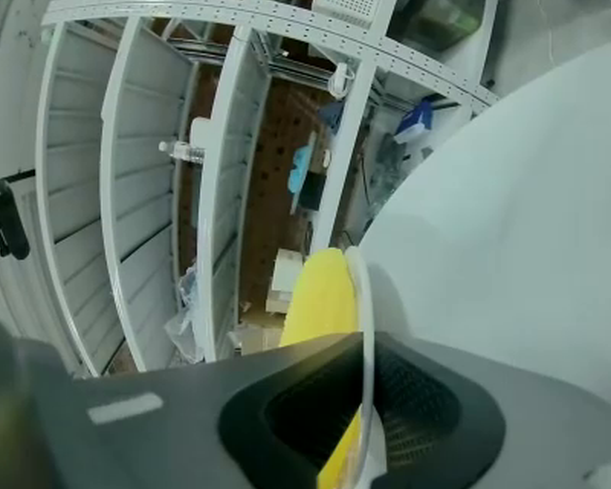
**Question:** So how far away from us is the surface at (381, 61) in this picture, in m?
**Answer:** 0.583 m.

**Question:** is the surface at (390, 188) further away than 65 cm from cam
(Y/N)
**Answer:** Y.

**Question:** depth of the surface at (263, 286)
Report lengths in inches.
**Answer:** 52.4 in.

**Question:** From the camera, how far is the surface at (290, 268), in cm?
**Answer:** 99.4 cm.

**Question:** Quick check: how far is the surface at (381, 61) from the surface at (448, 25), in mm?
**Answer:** 413 mm.

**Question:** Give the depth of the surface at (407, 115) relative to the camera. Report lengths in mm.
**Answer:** 942 mm.

